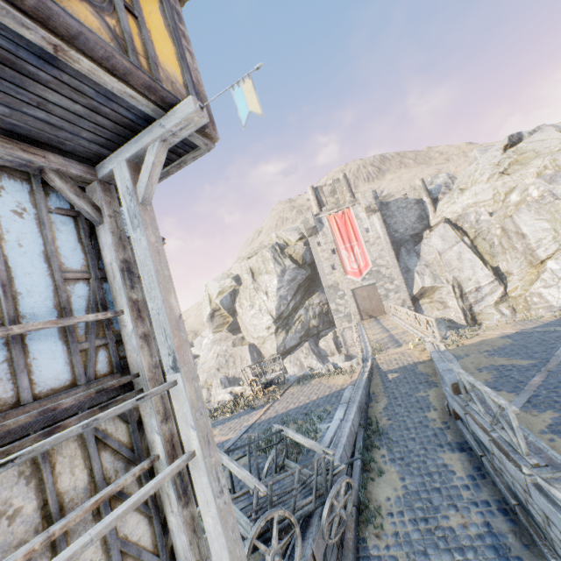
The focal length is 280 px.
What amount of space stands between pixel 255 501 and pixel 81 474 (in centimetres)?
269

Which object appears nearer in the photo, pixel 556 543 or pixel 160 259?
pixel 160 259

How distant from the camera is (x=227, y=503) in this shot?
339 cm

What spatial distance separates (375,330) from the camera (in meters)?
24.2

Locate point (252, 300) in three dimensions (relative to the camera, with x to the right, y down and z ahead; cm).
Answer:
(-388, 269, 3822)

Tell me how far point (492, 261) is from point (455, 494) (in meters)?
28.3

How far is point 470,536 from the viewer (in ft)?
20.2

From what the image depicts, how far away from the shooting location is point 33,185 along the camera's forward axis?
11.5 ft

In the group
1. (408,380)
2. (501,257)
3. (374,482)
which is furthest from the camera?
(501,257)

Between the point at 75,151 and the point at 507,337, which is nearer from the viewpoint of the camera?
the point at 75,151

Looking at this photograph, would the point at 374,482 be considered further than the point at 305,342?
No

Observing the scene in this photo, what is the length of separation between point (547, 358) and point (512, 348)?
1.88m

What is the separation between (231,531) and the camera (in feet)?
10.9

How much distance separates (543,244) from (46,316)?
32.2 metres

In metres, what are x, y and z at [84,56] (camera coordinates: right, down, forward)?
(-1.75, -2.00, 2.51)

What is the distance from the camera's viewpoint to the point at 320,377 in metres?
15.7

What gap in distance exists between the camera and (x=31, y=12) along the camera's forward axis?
2.14 m

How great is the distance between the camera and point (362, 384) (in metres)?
12.4

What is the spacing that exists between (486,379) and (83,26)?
1237 cm

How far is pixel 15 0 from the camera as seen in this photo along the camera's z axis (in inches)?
80.5

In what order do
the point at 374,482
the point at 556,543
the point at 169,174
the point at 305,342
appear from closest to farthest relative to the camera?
the point at 169,174 < the point at 556,543 < the point at 374,482 < the point at 305,342

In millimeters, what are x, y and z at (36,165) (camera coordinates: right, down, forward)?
(-2880, -1360, 3309)

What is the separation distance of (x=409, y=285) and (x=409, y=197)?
11335 millimetres
